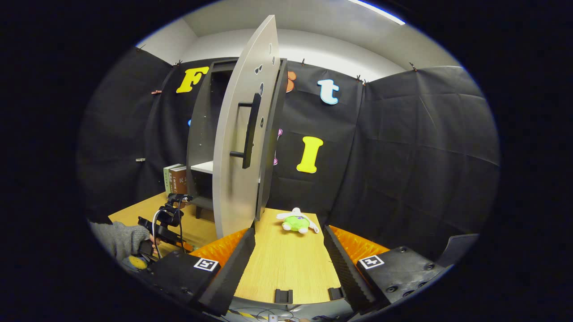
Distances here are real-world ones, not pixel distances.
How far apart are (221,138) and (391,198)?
0.880 m

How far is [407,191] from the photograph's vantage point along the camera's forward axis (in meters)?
0.554

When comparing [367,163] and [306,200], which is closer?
[367,163]

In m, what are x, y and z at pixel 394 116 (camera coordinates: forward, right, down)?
(0.680, 0.683, -0.345)

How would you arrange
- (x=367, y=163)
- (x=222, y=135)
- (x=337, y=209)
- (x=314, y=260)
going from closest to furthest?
1. (x=222, y=135)
2. (x=314, y=260)
3. (x=367, y=163)
4. (x=337, y=209)

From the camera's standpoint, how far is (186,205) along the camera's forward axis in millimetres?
694

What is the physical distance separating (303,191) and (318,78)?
40.42 inches

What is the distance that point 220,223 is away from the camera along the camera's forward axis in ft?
0.718

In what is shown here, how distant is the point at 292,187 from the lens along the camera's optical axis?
1072 mm

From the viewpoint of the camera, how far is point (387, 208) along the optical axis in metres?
0.658

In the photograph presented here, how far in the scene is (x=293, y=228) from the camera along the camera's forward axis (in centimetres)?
68.8

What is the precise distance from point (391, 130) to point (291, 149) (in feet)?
2.301

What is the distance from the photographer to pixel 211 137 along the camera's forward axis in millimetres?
644

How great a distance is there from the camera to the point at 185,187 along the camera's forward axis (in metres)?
0.661

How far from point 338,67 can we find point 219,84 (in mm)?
1005

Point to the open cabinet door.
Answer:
(239,170)

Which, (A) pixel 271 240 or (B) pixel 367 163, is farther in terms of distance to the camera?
(B) pixel 367 163

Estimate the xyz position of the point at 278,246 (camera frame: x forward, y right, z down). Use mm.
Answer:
(556, -42, 428)
